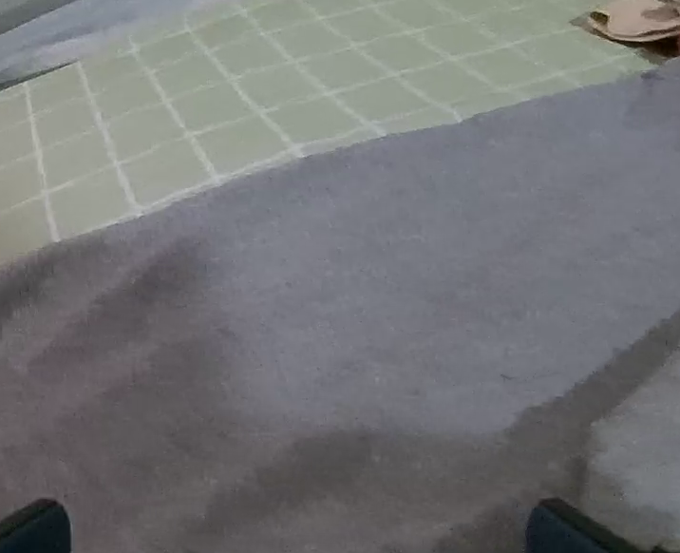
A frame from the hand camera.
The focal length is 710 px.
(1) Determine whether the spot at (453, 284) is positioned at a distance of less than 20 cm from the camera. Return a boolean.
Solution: False
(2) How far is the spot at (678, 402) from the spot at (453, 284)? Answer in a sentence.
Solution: The 3D distance between the spot at (678, 402) and the spot at (453, 284) comes to 87 mm.
